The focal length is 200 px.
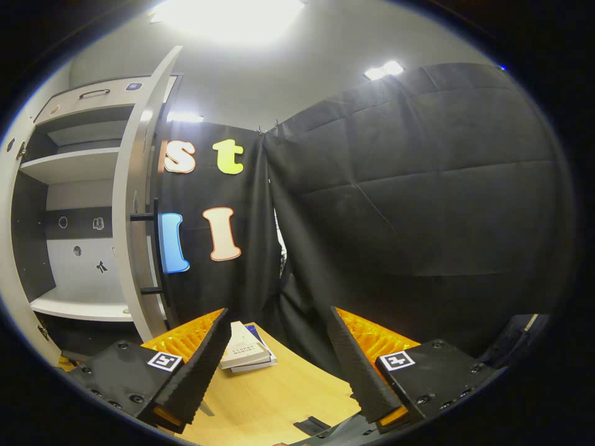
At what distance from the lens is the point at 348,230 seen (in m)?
0.74

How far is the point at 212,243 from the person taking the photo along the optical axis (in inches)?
36.67

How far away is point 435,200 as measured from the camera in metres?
0.49

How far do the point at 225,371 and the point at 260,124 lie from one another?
5.943 ft

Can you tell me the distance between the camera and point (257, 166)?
1186mm

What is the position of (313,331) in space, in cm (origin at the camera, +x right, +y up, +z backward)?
(9.6, -64.9, -89.6)

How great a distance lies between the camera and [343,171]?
2.464ft

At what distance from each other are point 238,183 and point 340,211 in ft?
2.13

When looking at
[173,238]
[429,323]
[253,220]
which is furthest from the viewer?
[253,220]

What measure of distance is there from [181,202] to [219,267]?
16.80 inches

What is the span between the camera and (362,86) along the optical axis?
0.65 m

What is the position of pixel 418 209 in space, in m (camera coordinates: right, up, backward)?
(0.382, 0.051, -0.536)

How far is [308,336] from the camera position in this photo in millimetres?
903

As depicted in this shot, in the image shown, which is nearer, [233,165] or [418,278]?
[418,278]

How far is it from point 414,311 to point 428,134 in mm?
664

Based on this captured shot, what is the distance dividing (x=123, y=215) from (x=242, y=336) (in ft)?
2.21

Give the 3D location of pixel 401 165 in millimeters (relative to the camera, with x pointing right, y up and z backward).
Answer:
(351, 219, -571)

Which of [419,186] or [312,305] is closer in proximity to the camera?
[419,186]

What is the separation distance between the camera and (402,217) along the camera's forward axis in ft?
1.89

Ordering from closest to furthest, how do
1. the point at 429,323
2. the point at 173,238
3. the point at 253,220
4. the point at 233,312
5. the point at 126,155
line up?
1. the point at 126,155
2. the point at 429,323
3. the point at 173,238
4. the point at 233,312
5. the point at 253,220

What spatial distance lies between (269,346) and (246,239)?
0.64 meters

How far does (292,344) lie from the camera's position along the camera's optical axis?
97.7 cm

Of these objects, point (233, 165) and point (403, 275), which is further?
point (233, 165)
